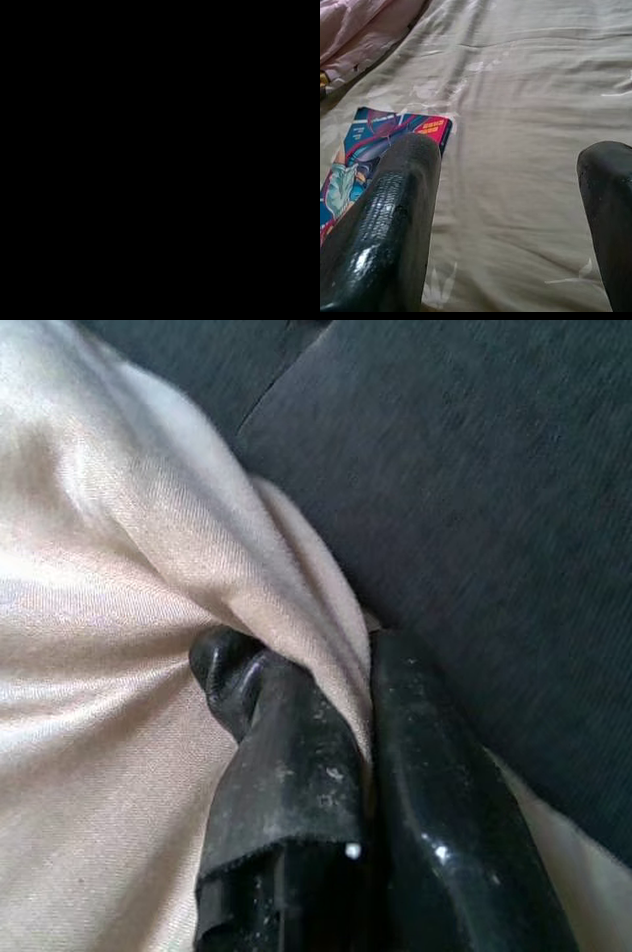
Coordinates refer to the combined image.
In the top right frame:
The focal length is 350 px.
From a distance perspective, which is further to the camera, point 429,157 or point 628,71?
point 628,71

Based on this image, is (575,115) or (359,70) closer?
(575,115)

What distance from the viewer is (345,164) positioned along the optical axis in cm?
47.7

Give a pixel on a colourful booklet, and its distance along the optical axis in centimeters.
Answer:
[349,181], 46.2 centimeters

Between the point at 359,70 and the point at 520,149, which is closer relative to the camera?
the point at 520,149

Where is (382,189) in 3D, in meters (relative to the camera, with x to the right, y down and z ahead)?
(-0.018, 0.007, 0.068)

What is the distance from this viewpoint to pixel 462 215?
0.400 m

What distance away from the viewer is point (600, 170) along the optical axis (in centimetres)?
8.6

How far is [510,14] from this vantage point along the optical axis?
508 mm

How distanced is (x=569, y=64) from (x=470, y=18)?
18.3 cm

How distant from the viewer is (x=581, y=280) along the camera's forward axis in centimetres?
33.5

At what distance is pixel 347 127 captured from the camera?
51.2cm

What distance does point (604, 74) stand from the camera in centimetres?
41.9

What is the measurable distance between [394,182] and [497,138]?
361 mm

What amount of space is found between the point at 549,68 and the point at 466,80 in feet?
0.383

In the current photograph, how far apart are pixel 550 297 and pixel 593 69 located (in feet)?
0.894

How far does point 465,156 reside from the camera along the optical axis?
1.414 ft

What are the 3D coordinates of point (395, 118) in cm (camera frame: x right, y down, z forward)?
(-11.3, -5.3, 48.2)
